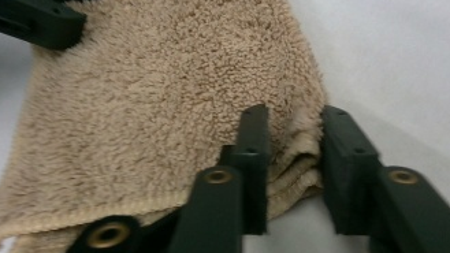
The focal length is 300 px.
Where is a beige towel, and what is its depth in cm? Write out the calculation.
Pixel: (192, 51)
Edge pixels: (14, 139), (315, 65)
Span in pixels = sqrt((315 - 14)^2 + (139 - 65)^2) = 310 px
Real span ≈ 11.4 cm
Depth = focal length * real span / span in pixels = 300 * 11.4 / 310 = 11.0 cm
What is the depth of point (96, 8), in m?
0.161
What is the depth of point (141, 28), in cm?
14.3
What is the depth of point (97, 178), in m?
0.095
